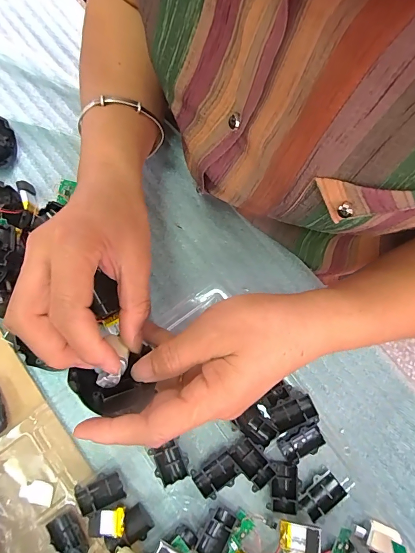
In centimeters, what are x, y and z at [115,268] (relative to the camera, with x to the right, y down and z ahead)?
(-5.9, -0.5, 22.5)

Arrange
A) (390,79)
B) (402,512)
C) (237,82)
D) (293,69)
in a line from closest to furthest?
(390,79)
(293,69)
(237,82)
(402,512)

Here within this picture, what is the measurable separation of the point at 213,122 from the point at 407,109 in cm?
12.4

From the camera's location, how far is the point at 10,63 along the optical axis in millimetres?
375

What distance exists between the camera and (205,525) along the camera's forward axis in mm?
291

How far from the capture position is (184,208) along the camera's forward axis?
35.3 cm

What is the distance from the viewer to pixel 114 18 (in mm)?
291

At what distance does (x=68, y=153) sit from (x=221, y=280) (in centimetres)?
20.3

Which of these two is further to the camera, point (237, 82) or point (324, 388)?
point (324, 388)

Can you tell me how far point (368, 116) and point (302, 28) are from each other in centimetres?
5.3

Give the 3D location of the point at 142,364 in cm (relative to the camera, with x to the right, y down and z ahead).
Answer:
(-4.1, 5.5, 22.1)

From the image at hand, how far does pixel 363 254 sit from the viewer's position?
1.126 ft

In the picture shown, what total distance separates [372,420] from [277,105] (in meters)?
0.277

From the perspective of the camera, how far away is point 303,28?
0.557 feet

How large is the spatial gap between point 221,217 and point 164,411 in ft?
0.687

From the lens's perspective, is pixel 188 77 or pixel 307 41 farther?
pixel 188 77

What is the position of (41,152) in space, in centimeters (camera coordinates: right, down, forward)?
(-17.1, -12.8, 36.2)

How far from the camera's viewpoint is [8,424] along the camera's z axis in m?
0.307

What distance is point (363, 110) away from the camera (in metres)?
0.177

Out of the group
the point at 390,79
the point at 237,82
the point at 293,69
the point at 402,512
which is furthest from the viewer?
the point at 402,512

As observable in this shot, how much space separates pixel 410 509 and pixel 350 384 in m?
0.113

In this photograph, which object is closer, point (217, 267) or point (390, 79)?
point (390, 79)

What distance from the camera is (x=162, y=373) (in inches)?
8.43
